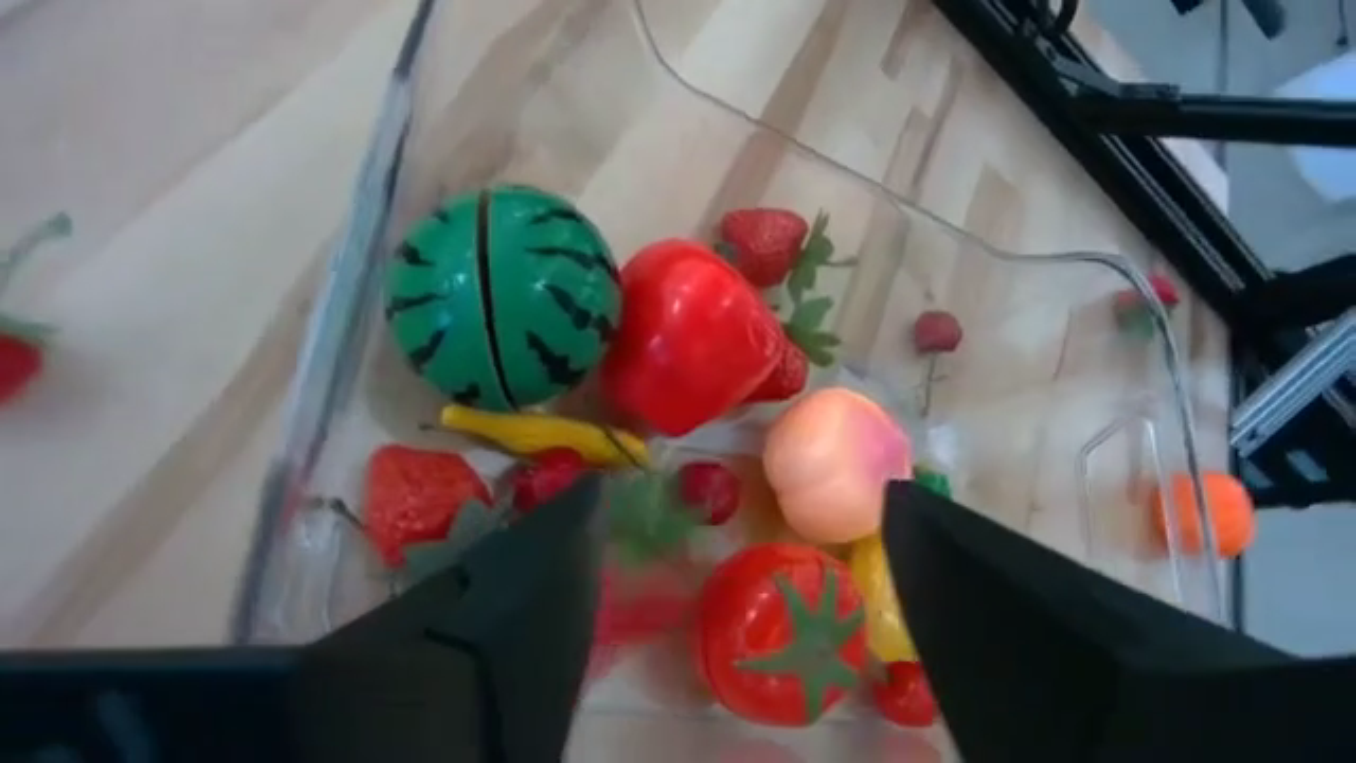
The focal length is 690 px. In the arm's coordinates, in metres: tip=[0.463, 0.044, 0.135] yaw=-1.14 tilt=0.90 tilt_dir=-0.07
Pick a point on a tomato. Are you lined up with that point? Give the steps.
Tomato: pixel (795, 628)
Spot straight below the gripper: (510, 589)
Offset right in the image: about 0.067 m
Offset up in the image: about -0.011 m
Image right, in the arm's axes = (cos(yaw), sin(yaw)) = (cos(-1.14), sin(-1.14)) = (0.418, -0.909)
Image up, in the arm's axes = (-sin(yaw), cos(yaw)) = (0.909, 0.418)
Move = offset right * image right + offset up * image up = 0.067 * (0.418, -0.909) + (-0.011) * (0.909, 0.418) = (0.018, -0.066) m
Goal = tip + move = (0.463, 0.044) + (0.018, -0.066) = (0.481, -0.022) m
Distance to move = sqrt(0.018^2 + (-0.066)^2) = 0.068 m
Lined up (within 0.02 m)? 0.068 >= 0.02, so no
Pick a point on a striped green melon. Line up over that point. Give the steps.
Striped green melon: pixel (503, 297)
Spot straight below the gripper: (510, 589)
Offset right in the image: about -0.028 m
Offset up in the image: about 0.060 m
Image right, in the arm's axes = (cos(yaw), sin(yaw)) = (cos(-1.14), sin(-1.14)) = (0.418, -0.909)
Image up, in the arm's axes = (-sin(yaw), cos(yaw)) = (0.909, 0.418)
Move = offset right * image right + offset up * image up = -0.028 * (0.418, -0.909) + 0.060 * (0.909, 0.418) = (0.043, 0.051) m
Goal = tip + move = (0.463, 0.044) + (0.043, 0.051) = (0.506, 0.095) m
Distance to move = sqrt(0.043^2 + 0.051^2) = 0.067 m
Lined up before moving (within 0.02 m)? 0.067 >= 0.02, so no
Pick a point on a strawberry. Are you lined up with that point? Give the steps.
Strawberry: pixel (765, 242)
Spot straight below the gripper: (510, 589)
Offset right in the image: about 0.077 m
Offset up in the image: about 0.132 m
Image right, in the arm's axes = (cos(yaw), sin(yaw)) = (cos(-1.14), sin(-1.14)) = (0.418, -0.909)
Image up, in the arm's axes = (-sin(yaw), cos(yaw)) = (0.909, 0.418)
Move = offset right * image right + offset up * image up = 0.077 * (0.418, -0.909) + 0.132 * (0.909, 0.418) = (0.152, -0.015) m
Goal = tip + move = (0.463, 0.044) + (0.152, -0.015) = (0.615, 0.029) m
Distance to move = sqrt(0.152^2 + (-0.015)^2) = 0.153 m
Lined up (within 0.02 m)? 0.153 >= 0.02, so no
